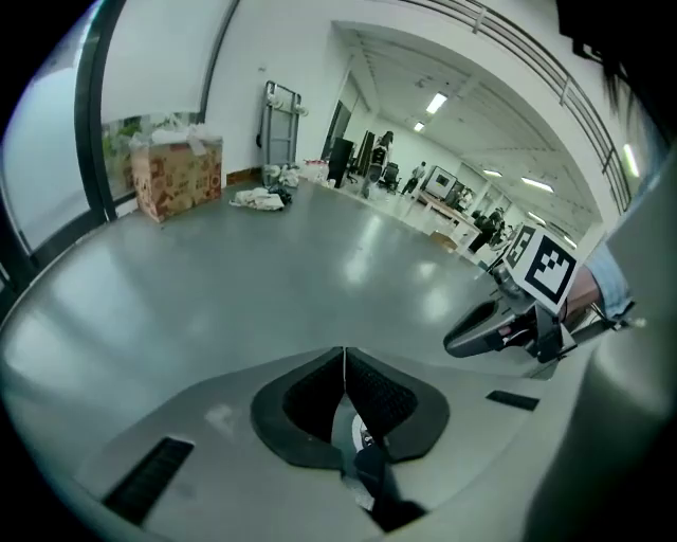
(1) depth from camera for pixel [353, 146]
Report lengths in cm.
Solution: 301
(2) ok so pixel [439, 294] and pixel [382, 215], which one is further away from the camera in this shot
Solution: pixel [382, 215]
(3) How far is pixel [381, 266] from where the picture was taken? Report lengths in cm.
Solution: 111
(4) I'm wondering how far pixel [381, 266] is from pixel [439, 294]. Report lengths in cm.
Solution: 51
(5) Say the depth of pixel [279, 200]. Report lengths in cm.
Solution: 121
